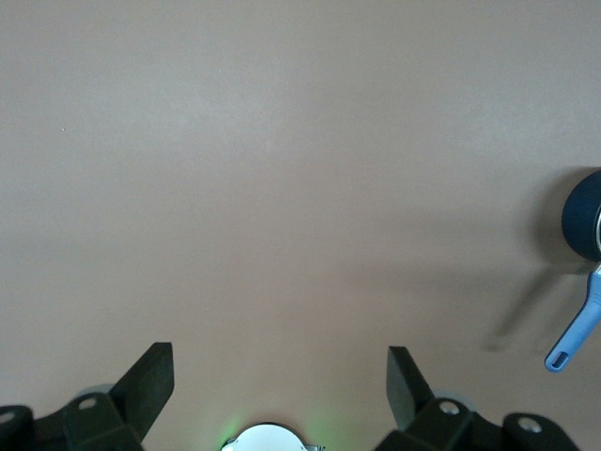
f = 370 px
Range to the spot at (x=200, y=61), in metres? about 0.579 m
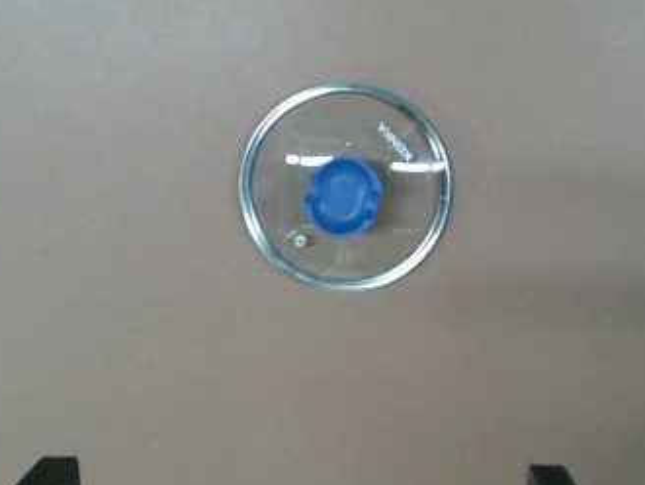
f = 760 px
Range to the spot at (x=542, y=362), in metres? about 0.647 m
